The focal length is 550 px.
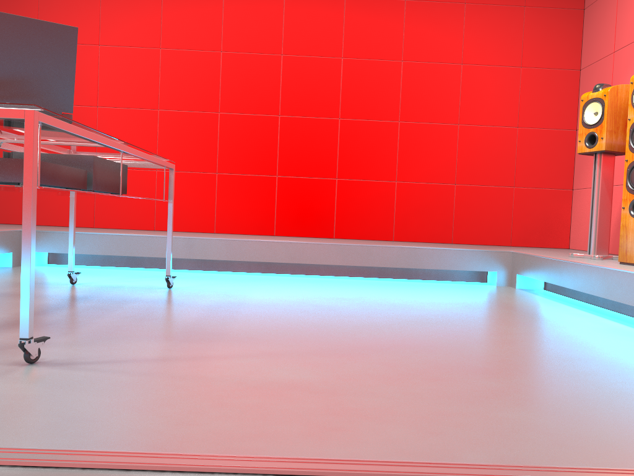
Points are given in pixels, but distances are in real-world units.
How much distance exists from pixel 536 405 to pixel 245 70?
384 cm

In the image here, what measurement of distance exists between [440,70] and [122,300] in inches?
129

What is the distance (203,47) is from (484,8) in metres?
2.35

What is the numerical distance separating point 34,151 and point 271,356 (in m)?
0.87

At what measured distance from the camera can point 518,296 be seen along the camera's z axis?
11.0ft

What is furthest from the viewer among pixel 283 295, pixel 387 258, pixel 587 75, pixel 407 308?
pixel 587 75

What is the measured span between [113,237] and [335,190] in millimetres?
1798

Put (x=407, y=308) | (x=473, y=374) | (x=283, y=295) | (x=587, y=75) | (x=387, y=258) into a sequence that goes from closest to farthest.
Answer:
(x=473, y=374) < (x=407, y=308) < (x=283, y=295) < (x=387, y=258) < (x=587, y=75)

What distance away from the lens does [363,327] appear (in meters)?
2.18

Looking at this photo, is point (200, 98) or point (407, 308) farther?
point (200, 98)

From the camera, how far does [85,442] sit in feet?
3.30

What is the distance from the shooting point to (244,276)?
3.73 metres

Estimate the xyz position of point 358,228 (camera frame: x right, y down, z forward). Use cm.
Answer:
(35, -8, 461)

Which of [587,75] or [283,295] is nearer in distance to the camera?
[283,295]

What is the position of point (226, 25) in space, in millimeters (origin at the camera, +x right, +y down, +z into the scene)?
(-747, -1745, 4519)

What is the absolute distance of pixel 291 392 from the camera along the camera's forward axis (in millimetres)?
1341

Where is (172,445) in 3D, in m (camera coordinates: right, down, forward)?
(-0.26, 0.38, 1.01)

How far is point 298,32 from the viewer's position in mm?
4535

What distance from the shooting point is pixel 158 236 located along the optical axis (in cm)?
378

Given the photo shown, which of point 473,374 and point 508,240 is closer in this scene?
point 473,374

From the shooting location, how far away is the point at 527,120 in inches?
181

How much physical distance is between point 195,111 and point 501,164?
8.50 ft

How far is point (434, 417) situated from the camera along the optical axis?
3.98ft
